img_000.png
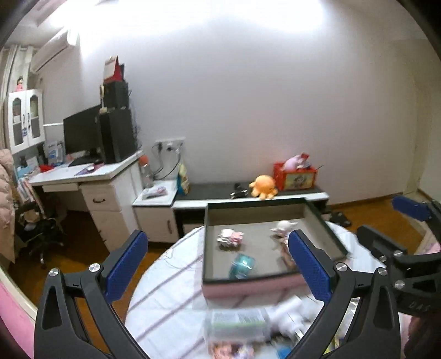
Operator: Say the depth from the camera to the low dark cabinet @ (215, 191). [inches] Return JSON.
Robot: {"result_in": 52.0}
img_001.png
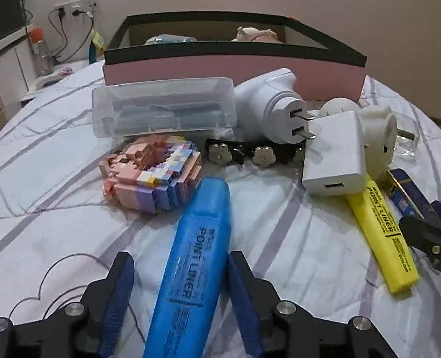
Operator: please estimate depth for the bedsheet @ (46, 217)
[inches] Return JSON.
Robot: {"result_in": 5.1}
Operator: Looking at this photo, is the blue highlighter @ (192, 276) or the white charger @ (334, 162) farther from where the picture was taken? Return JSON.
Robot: {"result": "white charger"}
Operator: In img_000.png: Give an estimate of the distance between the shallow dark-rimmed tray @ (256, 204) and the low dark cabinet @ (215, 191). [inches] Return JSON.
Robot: {"result_in": 34.9}
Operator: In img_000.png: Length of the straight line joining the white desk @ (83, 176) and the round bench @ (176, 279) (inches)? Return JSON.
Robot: {"result_in": 38.3}
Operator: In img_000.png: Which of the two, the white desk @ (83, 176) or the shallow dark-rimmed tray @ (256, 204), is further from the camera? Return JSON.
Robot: {"result": "white desk"}
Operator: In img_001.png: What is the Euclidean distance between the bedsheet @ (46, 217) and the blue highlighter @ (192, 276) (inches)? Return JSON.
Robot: {"result_in": 3.8}
